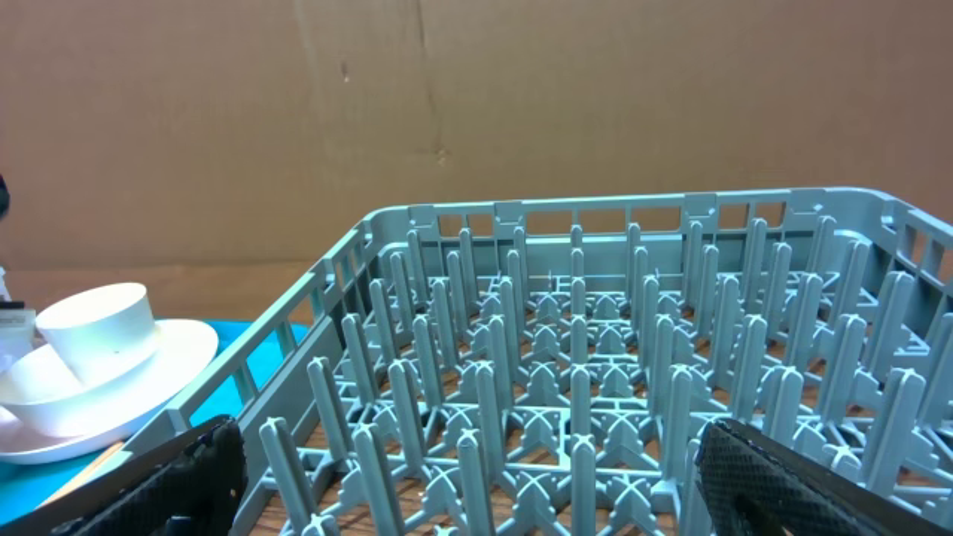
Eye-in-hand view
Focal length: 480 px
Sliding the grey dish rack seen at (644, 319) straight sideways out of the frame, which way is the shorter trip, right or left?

right

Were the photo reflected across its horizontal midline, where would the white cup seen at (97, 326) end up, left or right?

left

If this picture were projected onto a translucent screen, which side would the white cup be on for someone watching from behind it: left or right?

right

